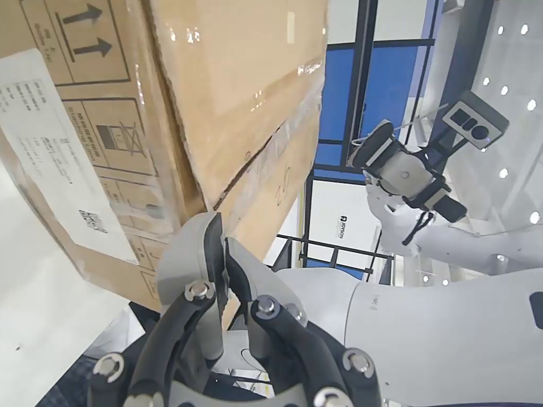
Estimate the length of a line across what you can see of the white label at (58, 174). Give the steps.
Actual size ≈ 12.8 cm
Endpoints: (4, 57), (93, 250)
Size in the image = sqrt((93 - 4)^2 + (250 - 57)^2) = 213 px
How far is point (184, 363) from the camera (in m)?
0.078
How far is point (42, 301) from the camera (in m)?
0.224
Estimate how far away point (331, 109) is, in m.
2.754
